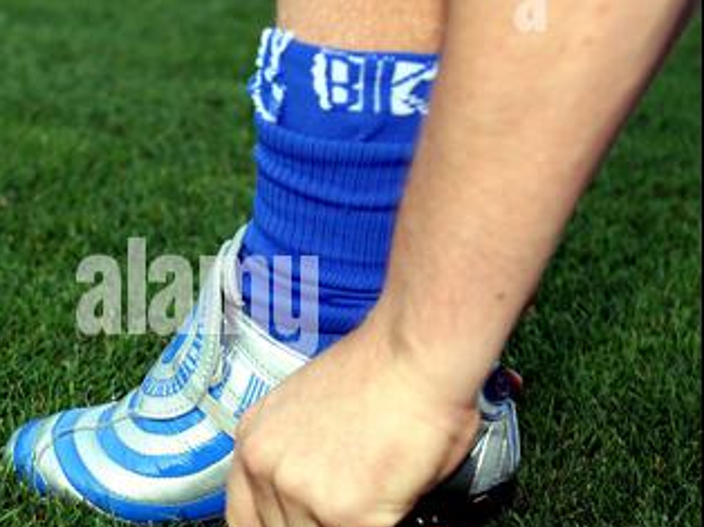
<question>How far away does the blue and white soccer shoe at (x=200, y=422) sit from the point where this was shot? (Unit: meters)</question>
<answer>The depth is 1.26 meters.</answer>
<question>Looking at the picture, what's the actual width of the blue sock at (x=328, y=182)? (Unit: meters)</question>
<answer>It measures about 0.08 meters.</answer>
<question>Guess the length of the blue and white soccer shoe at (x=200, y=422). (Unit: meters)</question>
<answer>I'd guess 0.29 meters.</answer>
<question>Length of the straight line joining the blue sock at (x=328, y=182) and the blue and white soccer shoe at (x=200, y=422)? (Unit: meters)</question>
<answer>Around 0.17 meters.</answer>
